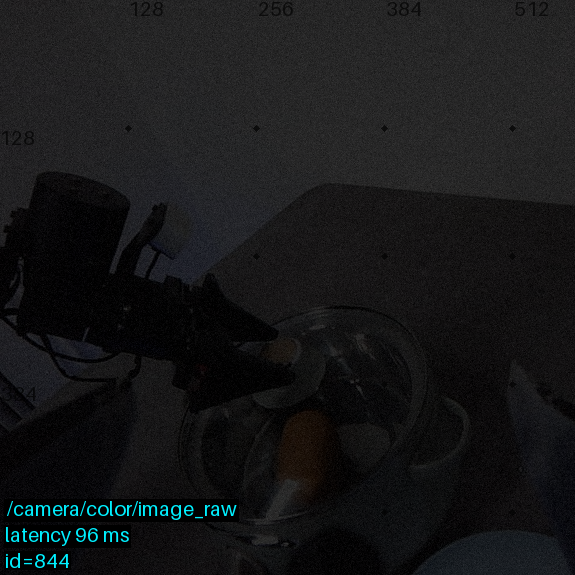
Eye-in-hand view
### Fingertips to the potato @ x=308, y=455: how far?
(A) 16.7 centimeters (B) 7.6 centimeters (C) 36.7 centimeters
C

